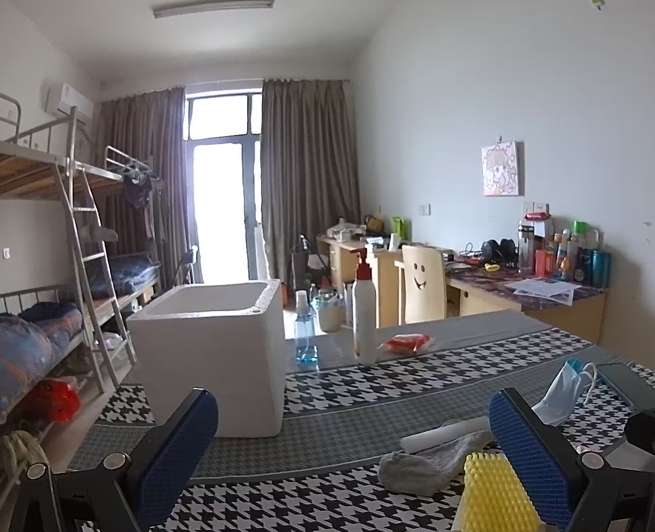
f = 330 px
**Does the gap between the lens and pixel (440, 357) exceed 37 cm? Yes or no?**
Yes.

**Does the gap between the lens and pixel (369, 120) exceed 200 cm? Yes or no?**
Yes.

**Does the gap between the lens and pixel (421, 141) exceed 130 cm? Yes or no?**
Yes.

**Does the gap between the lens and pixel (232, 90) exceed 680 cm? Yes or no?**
No.

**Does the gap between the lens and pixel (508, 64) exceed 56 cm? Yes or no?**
Yes.

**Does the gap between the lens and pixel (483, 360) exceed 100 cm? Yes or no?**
No.

